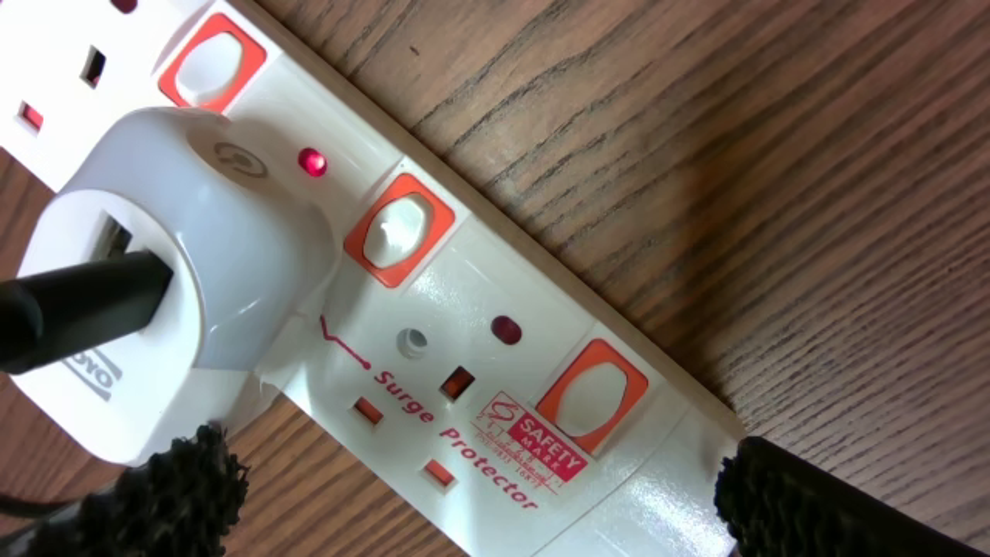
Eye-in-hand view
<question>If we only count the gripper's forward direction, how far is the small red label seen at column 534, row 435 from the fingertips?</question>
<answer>1.3 cm</answer>
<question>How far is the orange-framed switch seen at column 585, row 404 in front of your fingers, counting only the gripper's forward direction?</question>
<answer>1.4 cm</answer>
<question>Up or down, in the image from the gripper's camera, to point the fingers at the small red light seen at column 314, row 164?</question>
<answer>Up</answer>
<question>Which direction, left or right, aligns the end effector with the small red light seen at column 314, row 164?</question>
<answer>Left</answer>
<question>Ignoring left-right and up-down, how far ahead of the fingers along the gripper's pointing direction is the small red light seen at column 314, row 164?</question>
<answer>3.6 cm</answer>
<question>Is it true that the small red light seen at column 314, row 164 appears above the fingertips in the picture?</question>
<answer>Yes</answer>
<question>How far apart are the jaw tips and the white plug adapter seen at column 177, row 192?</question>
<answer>7.1 cm</answer>
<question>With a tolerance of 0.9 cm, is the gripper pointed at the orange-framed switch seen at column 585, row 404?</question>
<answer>No</answer>
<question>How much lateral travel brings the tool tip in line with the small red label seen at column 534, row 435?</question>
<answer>Right: 1.0 cm</answer>
